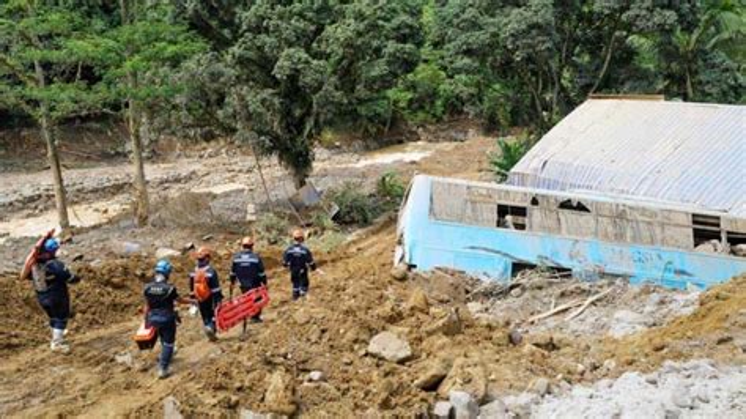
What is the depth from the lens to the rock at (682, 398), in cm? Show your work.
Opposite edges: (671, 399), (693, 399)
Actual size parallel to the image plane ≈ 21.2 cm
Apparent size = 693 − 671 = 22 px
Focal length ≈ 820 px
Distance = focal length × actual size / apparent size = 820 × 21.2 / 22 = 790.2 cm
